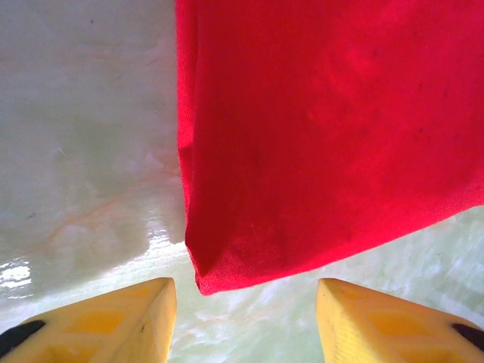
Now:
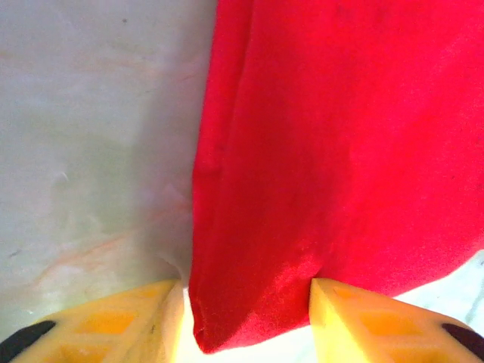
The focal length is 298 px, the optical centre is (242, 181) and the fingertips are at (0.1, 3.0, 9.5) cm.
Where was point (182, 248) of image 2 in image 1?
[169, 208]
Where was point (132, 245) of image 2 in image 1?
[125, 207]
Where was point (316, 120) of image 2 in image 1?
[267, 89]
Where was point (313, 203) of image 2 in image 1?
[279, 162]
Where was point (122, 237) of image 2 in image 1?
[116, 200]
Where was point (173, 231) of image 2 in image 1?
[159, 194]
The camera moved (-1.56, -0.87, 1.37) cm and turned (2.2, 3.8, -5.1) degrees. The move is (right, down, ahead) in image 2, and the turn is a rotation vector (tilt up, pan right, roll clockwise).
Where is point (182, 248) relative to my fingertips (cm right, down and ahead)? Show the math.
Match in image 1: (169, 208)
Lens distortion: small
Without the rotation = (169, 208) rotated by (-2.2, -3.8, 5.1) degrees = (145, 213)
Disparity in x = 145 - 182 = -37 px
Pixels from centre = 145 - 242 = -97 px
Depth = (focal length * move right - pixels from centre * move ahead) / disparity = (298 * (-1.56) - (-97) * 1.37) / (-37) = (-464.88 - (-132.89)) / (-37) = -331.99 / (-37) = 9.0 cm
Right of the camera = (x - centre x) * depth / focal length = (182 - 242) * 9.0 / 298 = -1.8 cm
Down from the camera = (y - centre y) * depth / focal length = (248 - 181) * 9.0 / 298 = 2.0 cm
From the fingertips = (right, down, depth) - fingertips = (-1.8, 2.0, 9.0) - (0.1, 3.0, 9.5) = (-1.9, -1.0, -0.5) cm
Between the fingers? maybe
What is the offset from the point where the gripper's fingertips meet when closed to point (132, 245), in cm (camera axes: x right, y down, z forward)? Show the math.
Match in image 1: (125, 207)
Lens distortion: small
Without the rotation = (125, 207) rotated by (-2.2, -3.8, 5.1) degrees = (99, 208)
Disparity in y = 208 - 245 = -37 px
Pixels from centre = 208 - 181 = 27 px
Depth = (focal length * move down - pixels from centre * move ahead) / disparity = (298 * (-0.87) - 27 * 1.37) / (-37) = (-259.26 - 36.99) / (-37) = -296.25 / (-37) = 8.0 cm
Right of the camera = (x - centre x) * depth / focal length = (132 - 242) * 8.0 / 298 = -3.0 cm
Down from the camera = (y - centre y) * depth / focal length = (245 - 181) * 8.0 / 298 = 1.7 cm
From the fingertips = (right, down, depth) - fingertips = (-3.0, 1.7, 8.0) - (0.1, 3.0, 9.5) = (-3.1, -1.3, -1.5) cm
Between the fingers? no
